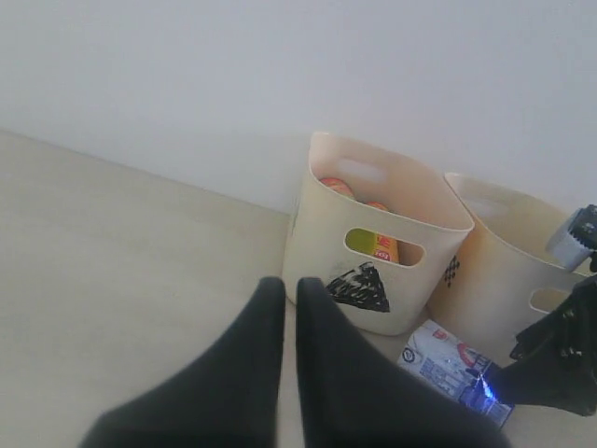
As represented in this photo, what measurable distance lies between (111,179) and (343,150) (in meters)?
0.326

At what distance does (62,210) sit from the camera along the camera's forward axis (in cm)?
53.7

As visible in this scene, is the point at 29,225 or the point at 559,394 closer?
the point at 559,394

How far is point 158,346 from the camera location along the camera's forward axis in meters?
0.387

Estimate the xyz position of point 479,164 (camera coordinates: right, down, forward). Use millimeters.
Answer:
(260, -54, 653)

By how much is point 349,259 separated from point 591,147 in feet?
1.392

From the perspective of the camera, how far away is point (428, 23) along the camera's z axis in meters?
0.567

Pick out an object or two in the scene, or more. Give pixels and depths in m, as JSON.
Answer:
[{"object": "triangle bin", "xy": [322, 243], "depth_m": 0.446}]

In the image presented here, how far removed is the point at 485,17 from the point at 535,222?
0.280 meters

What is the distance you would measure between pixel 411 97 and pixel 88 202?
434mm

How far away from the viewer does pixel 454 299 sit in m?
0.502

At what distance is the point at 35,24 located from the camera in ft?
1.941

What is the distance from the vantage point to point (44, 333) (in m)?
0.368

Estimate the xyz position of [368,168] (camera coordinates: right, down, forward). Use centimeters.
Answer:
(10.4, -4.9, 65.6)

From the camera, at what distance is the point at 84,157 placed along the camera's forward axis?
67.4cm

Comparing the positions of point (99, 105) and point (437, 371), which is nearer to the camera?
point (437, 371)

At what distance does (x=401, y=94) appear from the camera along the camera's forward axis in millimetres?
609
